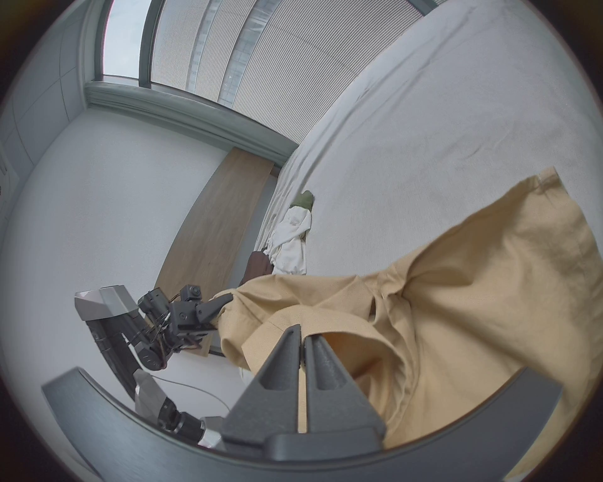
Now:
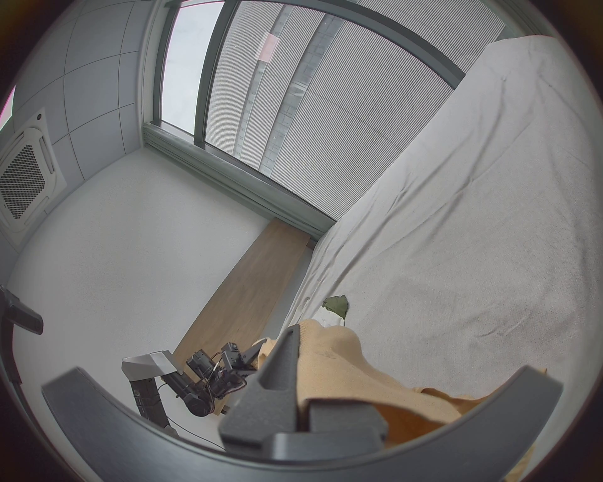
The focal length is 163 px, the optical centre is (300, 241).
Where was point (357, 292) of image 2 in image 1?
[322, 183]
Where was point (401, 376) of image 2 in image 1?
[381, 232]
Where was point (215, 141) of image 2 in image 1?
[163, 80]
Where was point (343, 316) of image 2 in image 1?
[309, 208]
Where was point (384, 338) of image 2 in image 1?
[354, 205]
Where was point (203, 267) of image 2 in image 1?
[163, 209]
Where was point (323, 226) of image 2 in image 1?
[287, 150]
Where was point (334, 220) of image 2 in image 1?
[298, 144]
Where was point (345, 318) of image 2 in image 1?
[311, 210]
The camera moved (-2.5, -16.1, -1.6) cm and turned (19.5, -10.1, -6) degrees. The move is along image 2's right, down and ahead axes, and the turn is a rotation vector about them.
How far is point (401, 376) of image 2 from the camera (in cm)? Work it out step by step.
Same point in image 1: (381, 232)
Lens distortion: too large to triangulate
Estimated depth ≈ 19.9 cm
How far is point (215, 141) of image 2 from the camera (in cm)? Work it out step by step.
Same point in image 1: (163, 80)
Lens distortion: too large to triangulate
Estimated depth ≈ 135.5 cm
